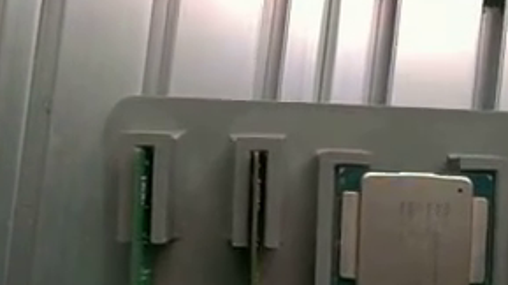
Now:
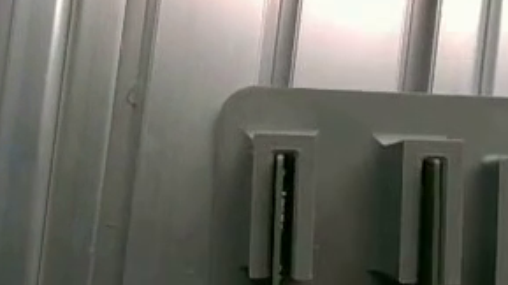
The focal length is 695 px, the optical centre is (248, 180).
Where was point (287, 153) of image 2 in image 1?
[147, 147]
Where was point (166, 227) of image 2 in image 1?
[67, 206]
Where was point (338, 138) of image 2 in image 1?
[201, 135]
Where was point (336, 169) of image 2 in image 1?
[199, 160]
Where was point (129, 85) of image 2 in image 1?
[39, 94]
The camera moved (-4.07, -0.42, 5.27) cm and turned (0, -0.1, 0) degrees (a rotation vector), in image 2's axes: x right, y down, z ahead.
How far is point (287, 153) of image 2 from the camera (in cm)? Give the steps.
Same point in image 1: (147, 147)
Lens distortion: small
Corrected for the turn = (147, 147) rotated by (0, 0.1, 0) degrees = (148, 147)
Shift in x = 148 - 287 = -139 px
Pixels from centre = 148 - 248 = -100 px
Depth = (focal length * move right - pixels from centre * move ahead) / shift = (695 * (-4.07) - (-100) * 5.27) / (-139) = (-2828.65 - (-527)) / (-139) = -2301.65 / (-139) = 16.6 cm
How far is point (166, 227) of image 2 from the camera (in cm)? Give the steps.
Same point in image 1: (67, 206)
Lens distortion: small
Corrected for the turn = (67, 206) rotated by (0, 0.1, 0) degrees = (68, 206)
Shift in x = 68 - 166 = -98 px
Pixels from centre = 68 - 248 = -180 px
Depth = (focal length * move right - pixels from centre * move ahead) / shift = (695 * (-4.07) - (-180) * 5.27) / (-98) = (-2828.65 - (-948.6)) / (-98) = -1880.05 / (-98) = 19.2 cm
